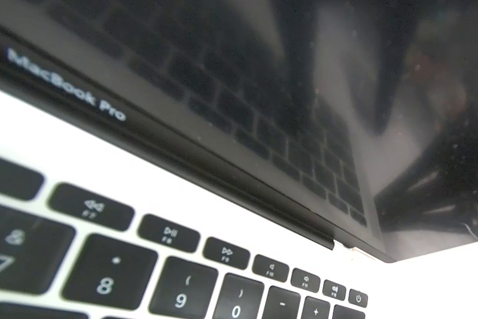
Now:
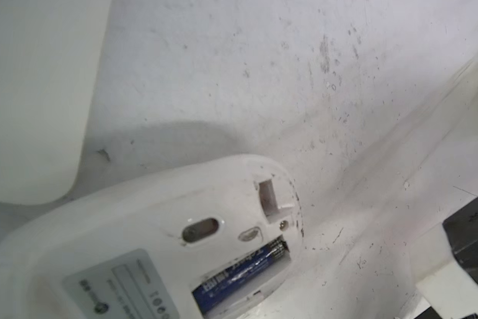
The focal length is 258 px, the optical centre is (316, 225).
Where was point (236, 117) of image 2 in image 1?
out of view
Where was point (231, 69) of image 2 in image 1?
out of view
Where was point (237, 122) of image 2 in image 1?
out of view
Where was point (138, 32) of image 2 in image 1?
out of view
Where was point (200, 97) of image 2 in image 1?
out of view
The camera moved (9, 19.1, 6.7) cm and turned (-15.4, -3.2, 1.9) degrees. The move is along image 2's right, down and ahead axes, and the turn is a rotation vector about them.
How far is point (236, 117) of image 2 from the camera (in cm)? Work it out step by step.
Same point in image 1: out of view, so can't triangulate
Estimated depth ≈ 11.9 cm
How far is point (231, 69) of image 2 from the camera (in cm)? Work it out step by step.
Same point in image 1: out of view, so can't triangulate
Estimated depth ≈ 11.6 cm
